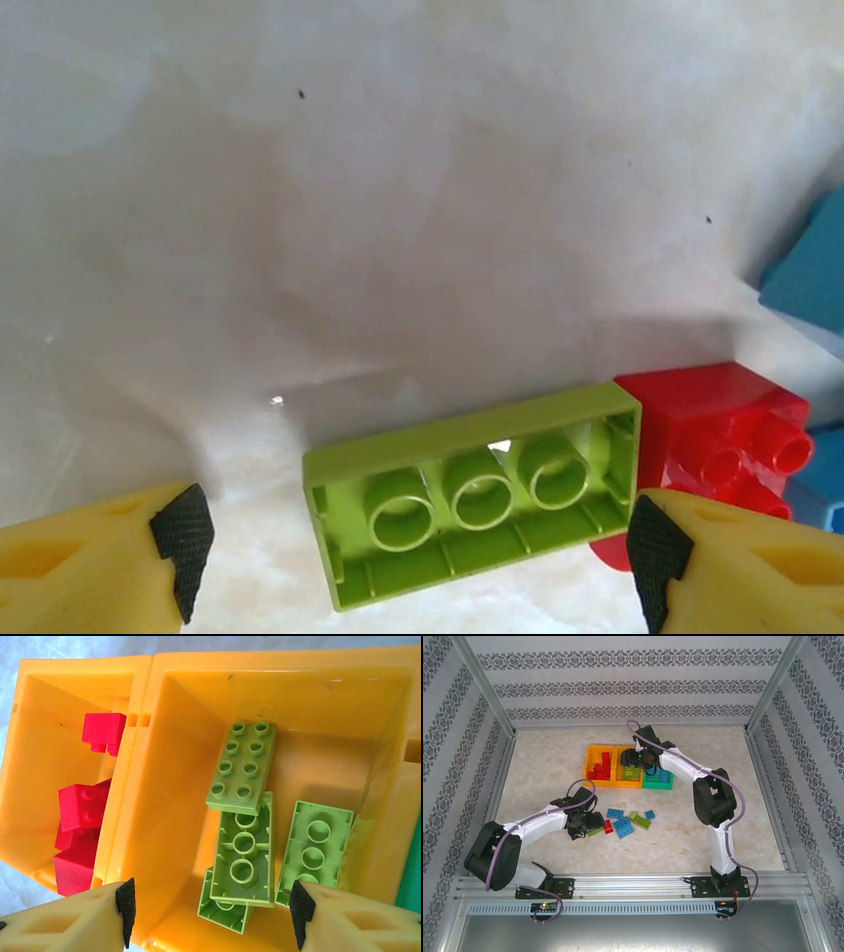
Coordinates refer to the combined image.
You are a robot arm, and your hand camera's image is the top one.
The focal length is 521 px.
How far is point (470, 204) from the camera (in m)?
0.09
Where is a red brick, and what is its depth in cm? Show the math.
Pixel: (713, 443)
Edge pixels: (643, 416), (811, 450)
Apparent span = sqrt((811 - 643)**2 + (450 - 416)**2) = 171 px
Real span ~ 3.2 cm
Depth = focal length * real span / apparent span = 521 * 3.2 / 171 = 9.7 cm
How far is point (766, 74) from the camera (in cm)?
9.5
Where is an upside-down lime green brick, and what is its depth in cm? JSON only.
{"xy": [474, 491], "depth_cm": 10.3}
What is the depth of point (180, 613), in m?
0.09
